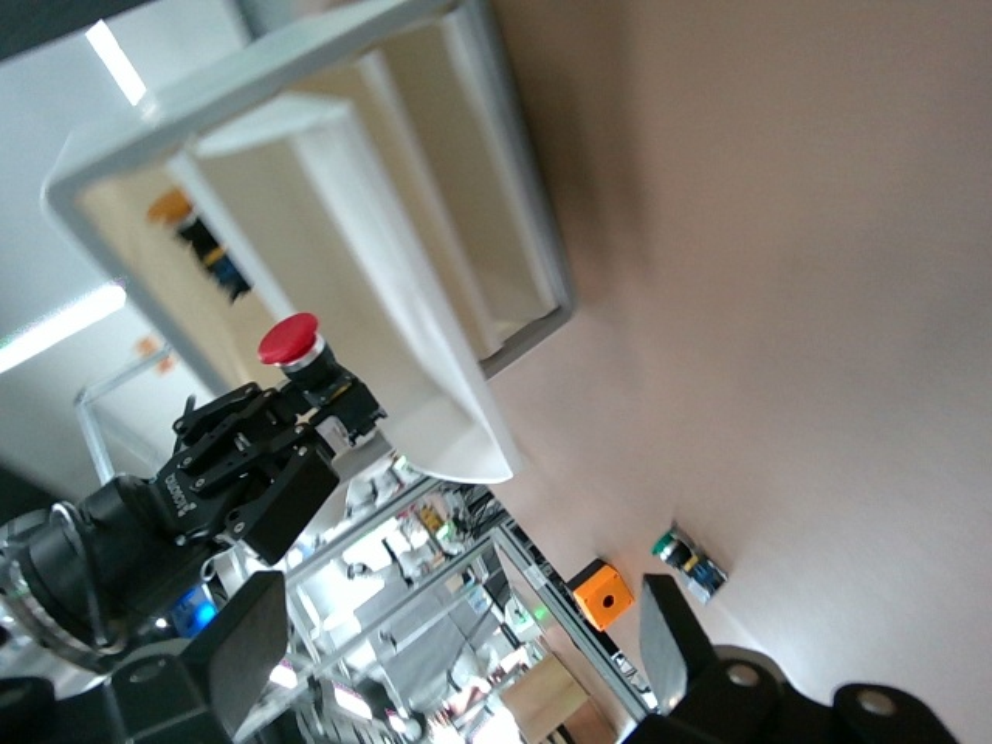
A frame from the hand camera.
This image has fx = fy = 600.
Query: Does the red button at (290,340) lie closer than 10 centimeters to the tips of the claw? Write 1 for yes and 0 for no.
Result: 0
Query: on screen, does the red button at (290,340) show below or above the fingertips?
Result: above
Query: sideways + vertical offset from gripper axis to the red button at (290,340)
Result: left by 12.0 centimeters, then up by 6.8 centimeters
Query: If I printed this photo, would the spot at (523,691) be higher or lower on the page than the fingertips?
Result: lower
